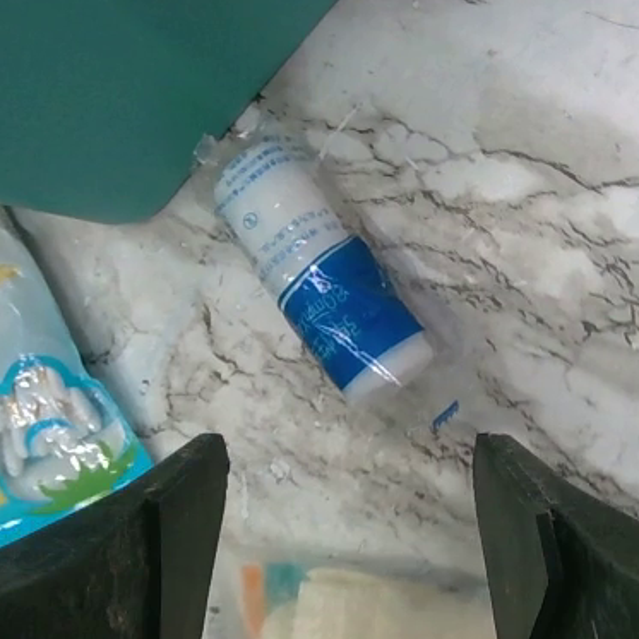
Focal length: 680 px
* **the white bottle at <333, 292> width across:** 3.0 cm
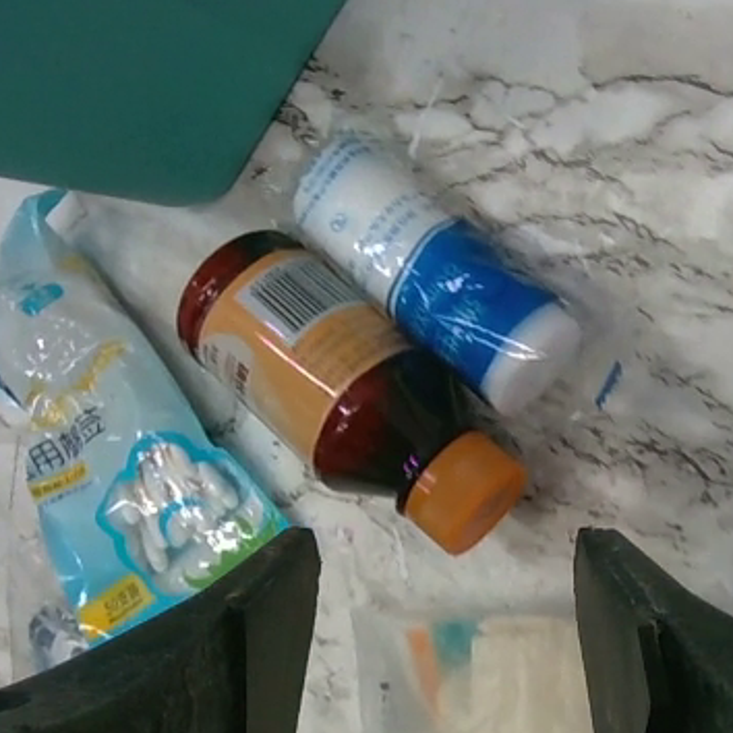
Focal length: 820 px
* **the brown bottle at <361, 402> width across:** 3.9 cm
